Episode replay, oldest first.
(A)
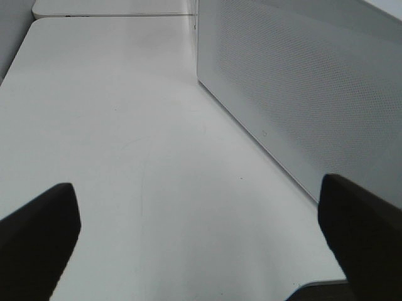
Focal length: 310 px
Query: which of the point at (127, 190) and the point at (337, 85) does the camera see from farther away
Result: The point at (127, 190).
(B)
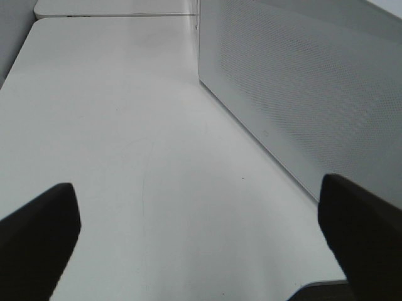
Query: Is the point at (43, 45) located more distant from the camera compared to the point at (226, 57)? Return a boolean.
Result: True
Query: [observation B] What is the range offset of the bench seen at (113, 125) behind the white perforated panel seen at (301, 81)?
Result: 6.1in.
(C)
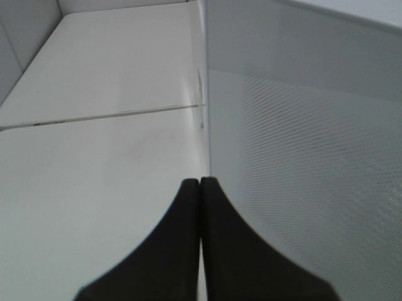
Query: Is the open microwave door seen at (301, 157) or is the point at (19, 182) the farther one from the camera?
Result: The point at (19, 182).
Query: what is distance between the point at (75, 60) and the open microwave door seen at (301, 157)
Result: 28.1in.
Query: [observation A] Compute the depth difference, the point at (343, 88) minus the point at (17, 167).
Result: -5.7in.
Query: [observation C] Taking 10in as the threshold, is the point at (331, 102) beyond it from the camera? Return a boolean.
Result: False
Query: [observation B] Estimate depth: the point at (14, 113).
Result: 20.1in.
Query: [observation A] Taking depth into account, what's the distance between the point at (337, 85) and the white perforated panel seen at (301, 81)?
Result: 1.8in.
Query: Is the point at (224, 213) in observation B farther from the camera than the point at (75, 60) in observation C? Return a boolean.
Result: False
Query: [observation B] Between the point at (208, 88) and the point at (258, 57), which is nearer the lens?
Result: The point at (258, 57).
